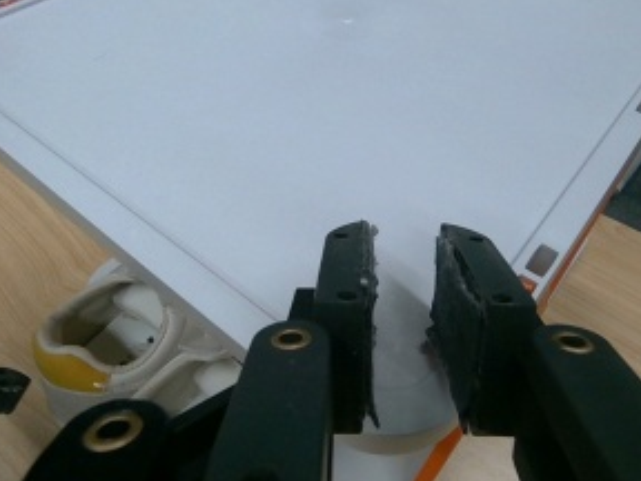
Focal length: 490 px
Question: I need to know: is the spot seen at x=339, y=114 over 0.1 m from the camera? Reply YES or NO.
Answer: YES

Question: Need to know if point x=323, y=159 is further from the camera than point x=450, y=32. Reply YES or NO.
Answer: NO

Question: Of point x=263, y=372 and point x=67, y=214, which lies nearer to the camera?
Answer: point x=263, y=372

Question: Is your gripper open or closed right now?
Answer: Your gripper is open, with a gap between its two jaws.

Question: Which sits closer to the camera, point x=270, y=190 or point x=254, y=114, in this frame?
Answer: point x=270, y=190

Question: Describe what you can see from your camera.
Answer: Two black gripper jaws with rough, worn inner faces reach out over a large, smooth white surface with a thin line running near its edges. A pale round object sits between and below the jaws, with some orange near it. To the left, a white shoe with a yellow patch rests on a light wood-look floor.

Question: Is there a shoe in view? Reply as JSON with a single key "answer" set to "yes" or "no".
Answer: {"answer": "yes"}

